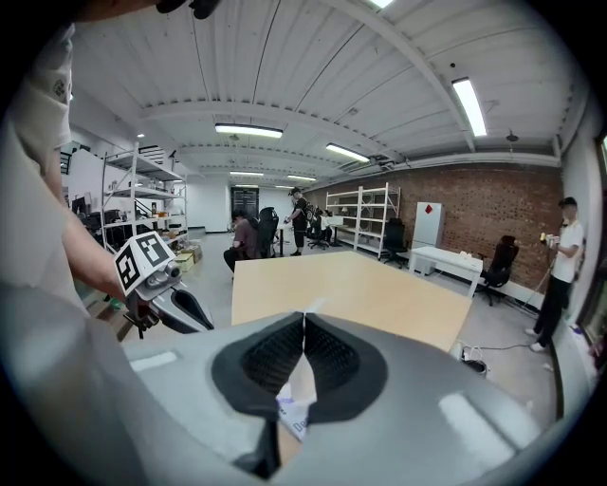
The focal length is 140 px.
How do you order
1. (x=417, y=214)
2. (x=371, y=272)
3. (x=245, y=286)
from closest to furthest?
1. (x=245, y=286)
2. (x=371, y=272)
3. (x=417, y=214)

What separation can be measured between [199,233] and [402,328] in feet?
22.21

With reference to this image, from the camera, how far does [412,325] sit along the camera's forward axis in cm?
38.3

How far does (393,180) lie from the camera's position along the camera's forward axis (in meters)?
3.79

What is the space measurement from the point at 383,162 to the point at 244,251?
4320mm

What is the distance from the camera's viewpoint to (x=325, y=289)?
0.65m

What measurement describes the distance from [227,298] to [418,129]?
4440 millimetres

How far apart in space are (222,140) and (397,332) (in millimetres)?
4536

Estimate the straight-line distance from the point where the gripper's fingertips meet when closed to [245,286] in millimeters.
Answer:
618

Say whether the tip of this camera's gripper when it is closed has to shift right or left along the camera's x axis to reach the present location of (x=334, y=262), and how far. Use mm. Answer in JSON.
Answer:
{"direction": "right", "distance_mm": 219}

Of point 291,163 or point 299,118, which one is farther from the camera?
point 291,163

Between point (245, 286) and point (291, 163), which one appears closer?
point (245, 286)

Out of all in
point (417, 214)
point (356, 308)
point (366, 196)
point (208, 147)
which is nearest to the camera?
point (356, 308)

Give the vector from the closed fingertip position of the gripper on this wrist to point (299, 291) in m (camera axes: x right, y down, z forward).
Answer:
(-0.020, 0.178, 0.517)

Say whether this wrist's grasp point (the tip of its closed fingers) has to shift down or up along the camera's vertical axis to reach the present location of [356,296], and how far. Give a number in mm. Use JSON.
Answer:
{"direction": "down", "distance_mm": 193}

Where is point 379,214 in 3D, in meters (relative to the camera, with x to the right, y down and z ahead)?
(2.425, -0.874, 4.286)

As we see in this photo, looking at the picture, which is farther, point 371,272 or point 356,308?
point 371,272

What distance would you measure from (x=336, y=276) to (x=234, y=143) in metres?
4.27

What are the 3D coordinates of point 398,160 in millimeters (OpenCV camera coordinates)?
(2586, -2213, 3222)

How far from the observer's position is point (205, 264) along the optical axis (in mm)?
2711

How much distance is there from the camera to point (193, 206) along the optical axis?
16.275 feet

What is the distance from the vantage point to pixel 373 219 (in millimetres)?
4020

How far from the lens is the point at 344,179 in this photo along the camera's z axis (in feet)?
17.65

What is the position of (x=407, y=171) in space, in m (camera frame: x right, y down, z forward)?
(2.898, -1.976, 3.302)

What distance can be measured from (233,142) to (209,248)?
122.34 inches

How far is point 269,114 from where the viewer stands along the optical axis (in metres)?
1.92

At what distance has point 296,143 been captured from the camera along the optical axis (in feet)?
11.13
